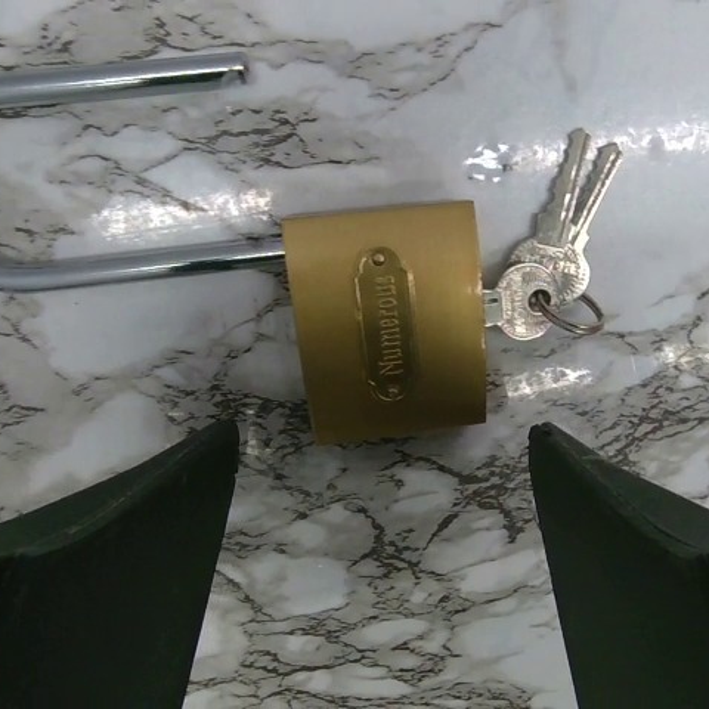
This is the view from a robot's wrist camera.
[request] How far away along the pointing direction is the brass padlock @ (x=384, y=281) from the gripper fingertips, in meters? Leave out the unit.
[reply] 0.019
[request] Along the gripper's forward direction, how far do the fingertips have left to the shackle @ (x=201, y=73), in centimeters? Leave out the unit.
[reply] 5.1
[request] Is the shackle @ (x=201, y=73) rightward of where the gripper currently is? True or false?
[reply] False.
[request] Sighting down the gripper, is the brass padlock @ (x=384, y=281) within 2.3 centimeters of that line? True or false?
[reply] False.
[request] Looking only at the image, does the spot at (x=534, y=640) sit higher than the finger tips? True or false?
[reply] False.
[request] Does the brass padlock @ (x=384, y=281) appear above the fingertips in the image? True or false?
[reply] True.
